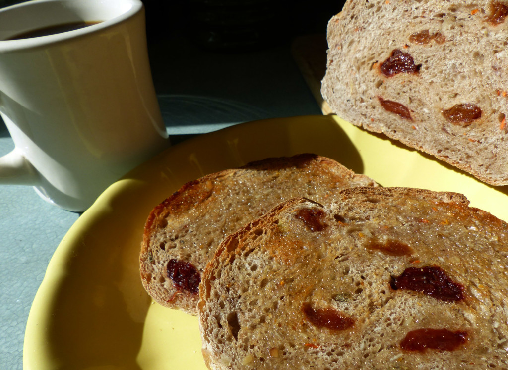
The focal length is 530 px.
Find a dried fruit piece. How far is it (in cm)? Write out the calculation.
Position in the image: (428, 283)
Edge pixels: (392, 276), (463, 290)
Apparent size = sqrt((463 - 392)^2 + (290 - 276)^2) = 72 px
Physical size: about 2.2 cm
Depth = focal length * physical size / apparent size = 530 * 2.2 / 72 = 16.2 cm
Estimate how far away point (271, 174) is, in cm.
20.9
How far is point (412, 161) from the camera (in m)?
0.21
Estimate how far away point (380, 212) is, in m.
0.18
